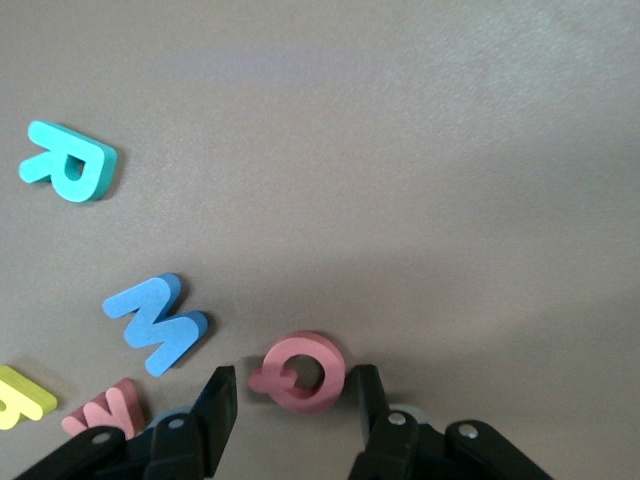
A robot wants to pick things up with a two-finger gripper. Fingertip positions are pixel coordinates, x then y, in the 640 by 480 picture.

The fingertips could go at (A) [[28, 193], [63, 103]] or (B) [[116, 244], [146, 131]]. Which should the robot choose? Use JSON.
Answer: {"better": "A", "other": "misses"}

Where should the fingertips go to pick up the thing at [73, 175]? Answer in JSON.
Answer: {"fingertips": [[59, 218], [90, 107]]}

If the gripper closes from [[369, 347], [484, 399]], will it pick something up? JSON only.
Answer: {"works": false, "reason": "misses"}

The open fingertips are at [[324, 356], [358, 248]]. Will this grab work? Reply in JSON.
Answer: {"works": false, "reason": "finger_hits_object"}

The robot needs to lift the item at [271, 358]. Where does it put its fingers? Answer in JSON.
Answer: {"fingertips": [[275, 283], [333, 449]]}

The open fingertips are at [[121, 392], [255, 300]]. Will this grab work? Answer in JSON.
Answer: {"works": false, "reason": "blocked"}

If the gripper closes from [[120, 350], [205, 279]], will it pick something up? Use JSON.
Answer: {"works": true}

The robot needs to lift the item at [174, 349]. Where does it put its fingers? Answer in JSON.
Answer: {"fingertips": [[118, 350], [209, 283]]}

